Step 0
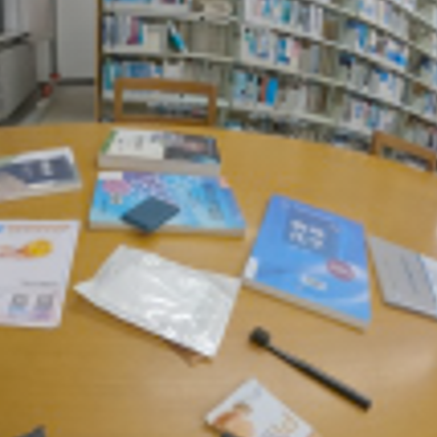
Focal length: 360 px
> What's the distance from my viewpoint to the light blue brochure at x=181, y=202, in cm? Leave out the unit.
63.3
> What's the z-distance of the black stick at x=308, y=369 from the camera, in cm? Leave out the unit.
38.9
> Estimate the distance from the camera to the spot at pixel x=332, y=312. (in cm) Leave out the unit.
47.7
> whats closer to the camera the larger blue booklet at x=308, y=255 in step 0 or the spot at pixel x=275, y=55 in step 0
larger blue booklet at x=308, y=255 in step 0
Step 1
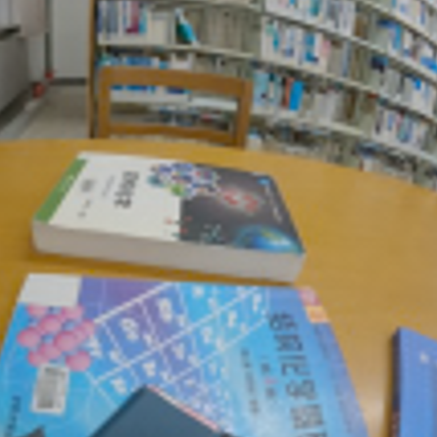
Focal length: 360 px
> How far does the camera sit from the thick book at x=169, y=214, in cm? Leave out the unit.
35.0
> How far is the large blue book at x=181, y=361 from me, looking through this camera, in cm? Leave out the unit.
23.0
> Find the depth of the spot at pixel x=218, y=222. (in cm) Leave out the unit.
35.4
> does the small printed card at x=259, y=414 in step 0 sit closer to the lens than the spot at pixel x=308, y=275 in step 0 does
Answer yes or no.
Yes
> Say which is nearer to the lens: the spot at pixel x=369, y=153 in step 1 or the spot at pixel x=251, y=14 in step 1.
spot at pixel x=251, y=14 in step 1
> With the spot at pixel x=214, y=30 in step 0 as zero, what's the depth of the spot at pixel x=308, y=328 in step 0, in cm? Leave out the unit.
-194.9
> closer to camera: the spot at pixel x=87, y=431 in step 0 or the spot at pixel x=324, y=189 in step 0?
spot at pixel x=87, y=431 in step 0
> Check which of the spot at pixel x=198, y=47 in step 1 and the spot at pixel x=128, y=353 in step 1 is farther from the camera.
spot at pixel x=198, y=47 in step 1
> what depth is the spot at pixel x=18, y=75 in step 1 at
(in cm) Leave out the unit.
310.0
